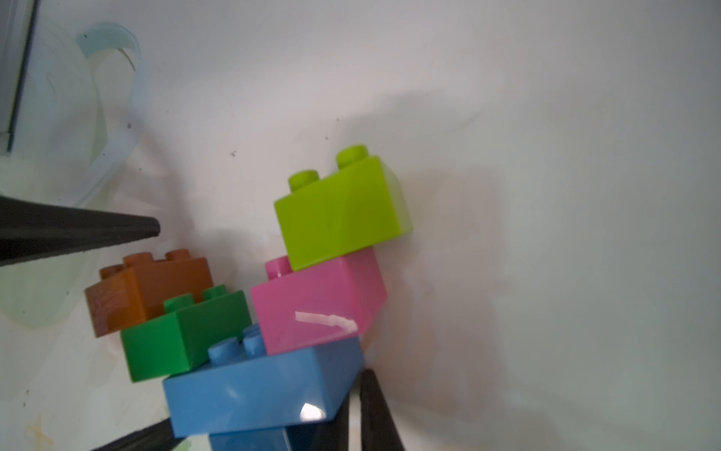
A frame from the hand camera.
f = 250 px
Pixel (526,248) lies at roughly 8.3 centimeters from the camera.
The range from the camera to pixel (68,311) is 16.9 centimeters.
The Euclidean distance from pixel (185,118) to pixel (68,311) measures 15.4 centimeters.
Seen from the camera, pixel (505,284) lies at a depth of 8.5 centimeters.
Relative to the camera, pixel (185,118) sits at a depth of 12.7 centimeters.
